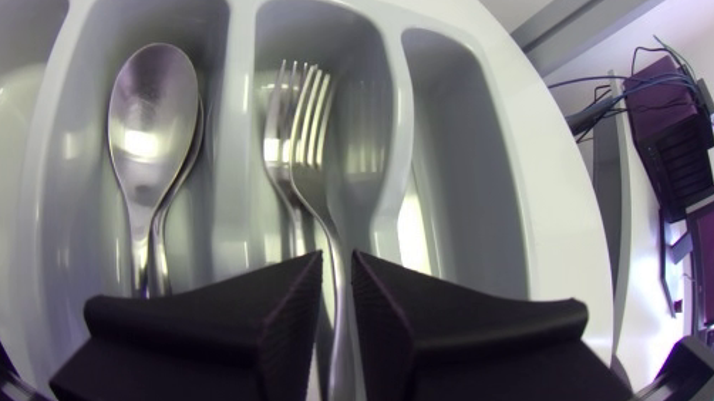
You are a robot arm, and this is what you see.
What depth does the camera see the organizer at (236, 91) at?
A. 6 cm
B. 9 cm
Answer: B
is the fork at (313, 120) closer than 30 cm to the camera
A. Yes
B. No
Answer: A
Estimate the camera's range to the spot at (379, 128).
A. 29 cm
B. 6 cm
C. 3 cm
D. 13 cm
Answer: D
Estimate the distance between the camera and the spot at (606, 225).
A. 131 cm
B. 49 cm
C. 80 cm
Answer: B
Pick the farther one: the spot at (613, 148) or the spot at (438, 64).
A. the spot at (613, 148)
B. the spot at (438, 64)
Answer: A
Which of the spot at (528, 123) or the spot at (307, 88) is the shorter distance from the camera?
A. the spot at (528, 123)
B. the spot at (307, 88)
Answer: B
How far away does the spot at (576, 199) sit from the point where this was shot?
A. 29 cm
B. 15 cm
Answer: A
